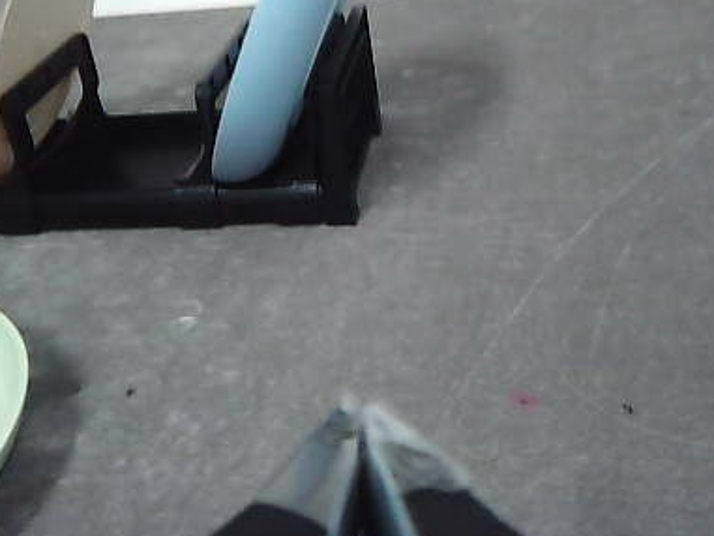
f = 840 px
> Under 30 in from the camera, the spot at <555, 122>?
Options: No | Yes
Yes
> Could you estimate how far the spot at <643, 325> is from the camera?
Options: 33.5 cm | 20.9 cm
33.5 cm
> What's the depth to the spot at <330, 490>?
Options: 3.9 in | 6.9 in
3.9 in
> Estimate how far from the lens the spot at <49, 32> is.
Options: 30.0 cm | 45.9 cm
45.9 cm
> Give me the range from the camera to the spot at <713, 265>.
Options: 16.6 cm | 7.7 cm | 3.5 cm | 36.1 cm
36.1 cm
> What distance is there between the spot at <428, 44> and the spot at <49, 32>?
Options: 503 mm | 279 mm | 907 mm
279 mm
